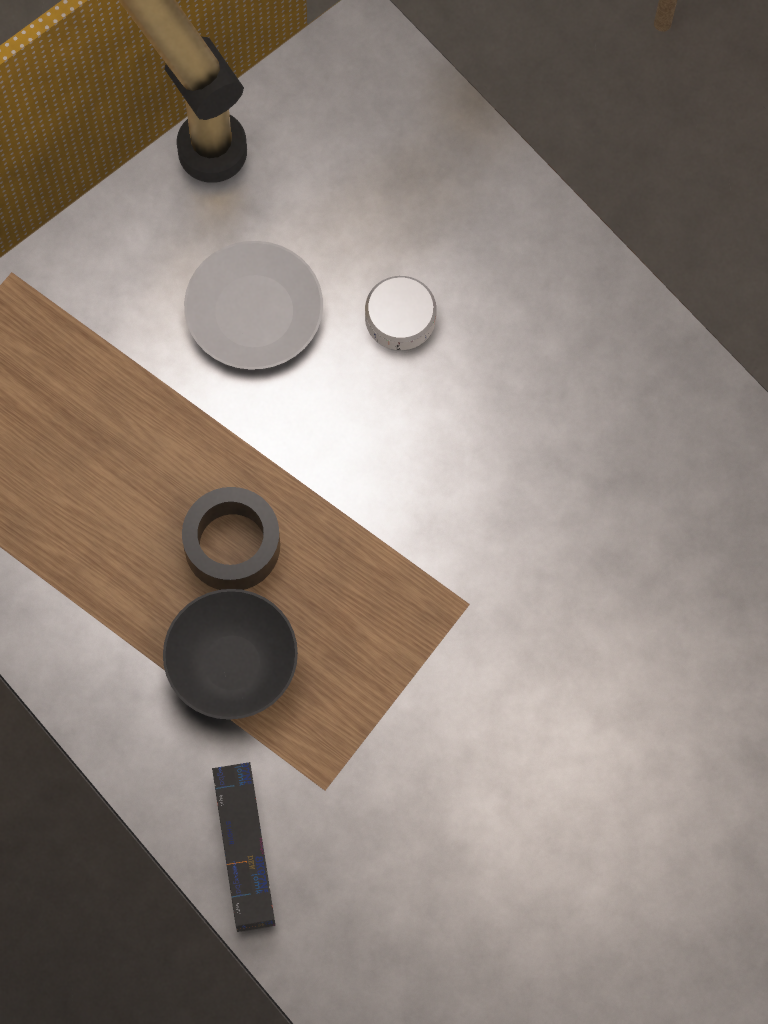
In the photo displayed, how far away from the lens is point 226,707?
2.892 meters

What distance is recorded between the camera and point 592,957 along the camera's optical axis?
2.829 metres

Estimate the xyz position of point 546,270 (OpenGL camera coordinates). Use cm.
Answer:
(19.6, 29.1, -308.3)

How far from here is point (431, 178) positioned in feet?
10.232

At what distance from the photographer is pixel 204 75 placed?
287.9 centimetres

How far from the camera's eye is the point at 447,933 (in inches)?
111.61

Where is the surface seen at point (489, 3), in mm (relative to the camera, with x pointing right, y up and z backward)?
(168, 809, -4066)

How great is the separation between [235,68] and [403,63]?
1.323ft

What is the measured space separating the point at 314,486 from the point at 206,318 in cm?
24.5

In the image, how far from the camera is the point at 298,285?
10.041 feet

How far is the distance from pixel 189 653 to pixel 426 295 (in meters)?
0.513

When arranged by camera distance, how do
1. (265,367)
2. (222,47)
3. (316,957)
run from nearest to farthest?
(316,957) → (265,367) → (222,47)

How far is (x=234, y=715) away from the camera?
2.868 meters

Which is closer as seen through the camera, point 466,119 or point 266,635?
point 266,635

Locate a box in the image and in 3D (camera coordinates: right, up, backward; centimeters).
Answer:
[243, 847], at (-15.5, -37.0, -282.0)

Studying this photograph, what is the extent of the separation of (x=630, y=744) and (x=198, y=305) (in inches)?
28.73

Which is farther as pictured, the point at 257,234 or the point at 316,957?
the point at 257,234

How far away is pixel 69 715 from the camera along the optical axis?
9.534 ft

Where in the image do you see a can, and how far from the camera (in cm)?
(400,313), 302.5 cm
